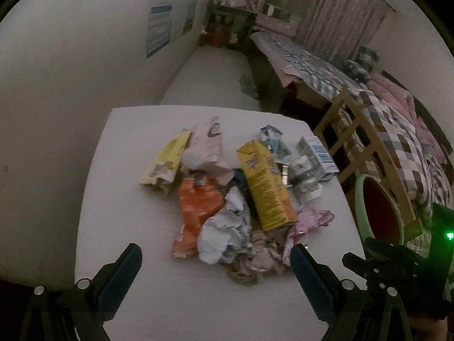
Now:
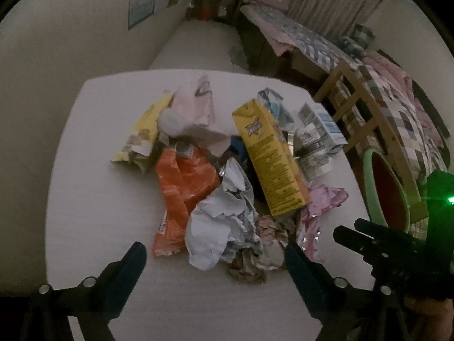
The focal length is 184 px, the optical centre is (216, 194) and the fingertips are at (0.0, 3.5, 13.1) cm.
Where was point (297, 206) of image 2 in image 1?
[282, 223]
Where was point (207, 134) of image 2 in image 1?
[216, 168]
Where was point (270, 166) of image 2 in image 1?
[263, 193]
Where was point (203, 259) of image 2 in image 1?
[209, 256]
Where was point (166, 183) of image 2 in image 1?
[185, 203]
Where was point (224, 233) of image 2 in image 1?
[225, 239]
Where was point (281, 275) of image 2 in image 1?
[271, 278]
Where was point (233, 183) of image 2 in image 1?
[234, 205]
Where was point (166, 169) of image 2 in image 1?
[186, 193]
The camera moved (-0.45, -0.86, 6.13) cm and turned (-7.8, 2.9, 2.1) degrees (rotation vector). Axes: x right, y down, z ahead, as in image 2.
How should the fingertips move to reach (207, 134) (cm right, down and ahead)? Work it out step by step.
Same point in image 1: (216, 168)
Lens distortion: small
Without the rotation = (216, 168) rotated by (7.8, -2.9, -2.1) degrees = (205, 142)
Shift in y = 142 - 134 = 8 px, too small to triangulate
Depth ≈ 15.5 cm
Right of the camera ≈ -0.8 cm
Down from the camera ≈ -5.3 cm
From the fingertips = (right, down, depth) - fingertips = (-0.8, -5.3, 15.5) - (0.0, 3.5, 13.1) = (-0.8, -8.8, 2.4) cm
If I closed now, would that point be between the fingertips? no
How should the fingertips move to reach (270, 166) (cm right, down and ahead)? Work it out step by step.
Same point in image 1: (263, 193)
Lens distortion: small
Without the rotation = (263, 193) rotated by (7.8, -2.9, -2.1) degrees = (253, 166)
Shift in x = 253 - 270 = -17 px
Pixels from centre = 253 - 216 = 37 px
Depth = (focal length * move right - pixels from centre * move ahead) / shift = (184 * (-0.45) - 37 * 6.13) / (-17) = (-82.8 - 226.81) / (-17) = -309.61 / (-17) = 18.2 cm
Right of the camera ≈ 5.6 cm
Down from the camera ≈ -2.9 cm
From the fingertips = (right, down, depth) - fingertips = (5.6, -2.9, 18.2) - (0.0, 3.5, 13.1) = (5.6, -6.4, 5.1) cm
If I closed now, would that point be between the fingertips? no
